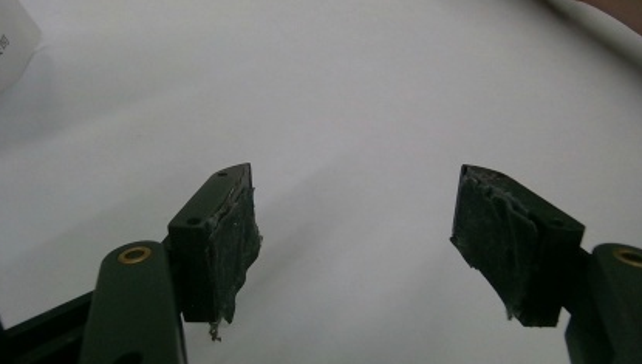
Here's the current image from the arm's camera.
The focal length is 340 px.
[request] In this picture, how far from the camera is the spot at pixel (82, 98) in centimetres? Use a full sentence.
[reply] The estimated depth of the spot at pixel (82, 98) from the camera is 15.5 centimeters.
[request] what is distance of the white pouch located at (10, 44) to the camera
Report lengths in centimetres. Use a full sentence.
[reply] The white pouch located at (10, 44) lies at roughly 15.1 centimeters from the camera.
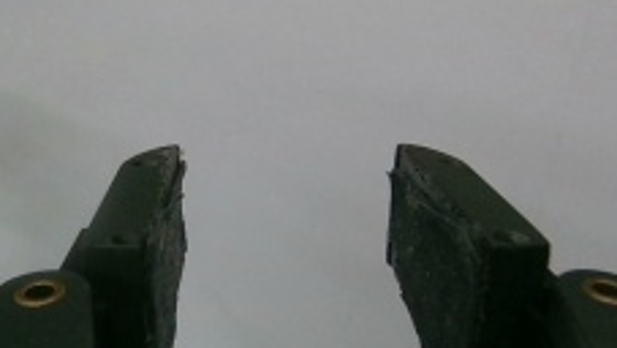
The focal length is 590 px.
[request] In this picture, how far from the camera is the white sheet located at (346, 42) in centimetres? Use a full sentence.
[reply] The estimated depth of the white sheet located at (346, 42) from the camera is 24.9 centimeters.
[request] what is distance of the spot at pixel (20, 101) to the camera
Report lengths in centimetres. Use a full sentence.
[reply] The spot at pixel (20, 101) lies at roughly 25.2 centimeters from the camera.
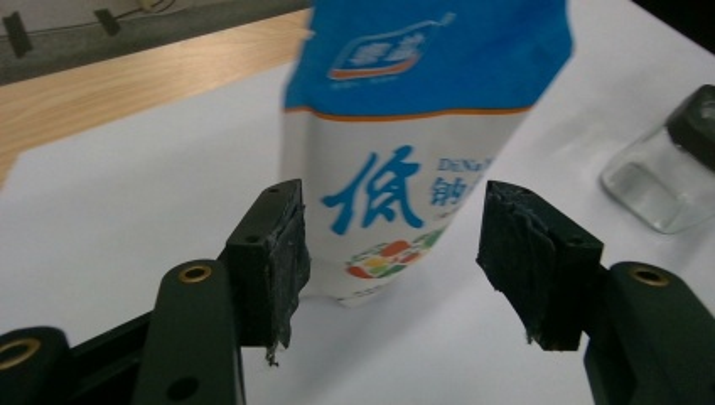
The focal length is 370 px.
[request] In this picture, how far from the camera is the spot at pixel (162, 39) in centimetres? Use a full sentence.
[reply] The estimated depth of the spot at pixel (162, 39) from the camera is 128.1 centimeters.
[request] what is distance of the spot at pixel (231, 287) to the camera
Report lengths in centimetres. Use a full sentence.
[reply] The spot at pixel (231, 287) lies at roughly 7.3 centimeters from the camera.
